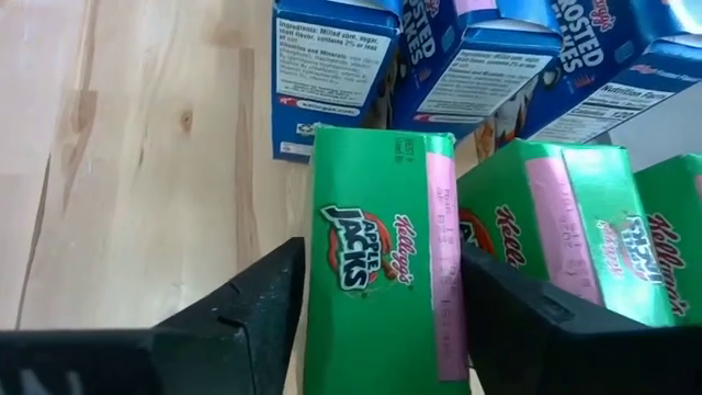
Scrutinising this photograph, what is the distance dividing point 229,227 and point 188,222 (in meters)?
0.027

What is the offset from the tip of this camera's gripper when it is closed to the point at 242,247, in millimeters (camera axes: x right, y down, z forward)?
(-82, 16, 131)

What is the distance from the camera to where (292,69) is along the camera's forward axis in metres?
0.132

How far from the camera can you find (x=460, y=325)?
0.084 metres

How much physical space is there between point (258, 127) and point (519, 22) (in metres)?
0.197

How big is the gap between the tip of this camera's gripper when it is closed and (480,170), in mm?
50

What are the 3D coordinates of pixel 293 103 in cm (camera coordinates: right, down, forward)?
(-2.4, -3.9, 15.3)

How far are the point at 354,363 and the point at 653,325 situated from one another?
0.078 m

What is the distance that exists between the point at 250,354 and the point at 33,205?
243 millimetres

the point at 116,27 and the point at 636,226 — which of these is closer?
the point at 636,226

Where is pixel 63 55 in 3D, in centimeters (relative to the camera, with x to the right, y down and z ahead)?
(-20.7, -10.1, 25.6)

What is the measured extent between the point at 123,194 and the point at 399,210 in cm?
21.9

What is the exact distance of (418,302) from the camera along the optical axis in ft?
0.271

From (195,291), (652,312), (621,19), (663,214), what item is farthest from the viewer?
(195,291)

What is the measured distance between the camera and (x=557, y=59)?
176mm

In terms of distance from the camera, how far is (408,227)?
0.286ft

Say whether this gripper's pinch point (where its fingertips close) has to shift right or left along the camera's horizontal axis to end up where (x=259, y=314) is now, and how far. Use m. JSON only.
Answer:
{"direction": "left", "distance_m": 0.027}

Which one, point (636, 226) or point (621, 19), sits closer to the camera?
point (636, 226)

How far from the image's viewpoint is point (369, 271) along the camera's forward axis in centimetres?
8.3

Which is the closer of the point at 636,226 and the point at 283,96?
the point at 636,226

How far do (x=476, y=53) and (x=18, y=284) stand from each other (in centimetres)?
27.3

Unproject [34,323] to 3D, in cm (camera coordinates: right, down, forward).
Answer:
(-18.2, 7.4, 20.4)

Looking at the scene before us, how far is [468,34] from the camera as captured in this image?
0.380 feet

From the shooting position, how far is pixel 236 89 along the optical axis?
27.5 centimetres

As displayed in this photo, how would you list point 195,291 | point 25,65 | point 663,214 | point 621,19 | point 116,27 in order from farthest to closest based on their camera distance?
point 116,27, point 25,65, point 195,291, point 621,19, point 663,214

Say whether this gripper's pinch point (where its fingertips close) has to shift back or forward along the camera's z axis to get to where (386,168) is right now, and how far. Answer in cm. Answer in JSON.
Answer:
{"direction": "back", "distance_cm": 1.8}

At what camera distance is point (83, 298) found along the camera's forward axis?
0.213 metres
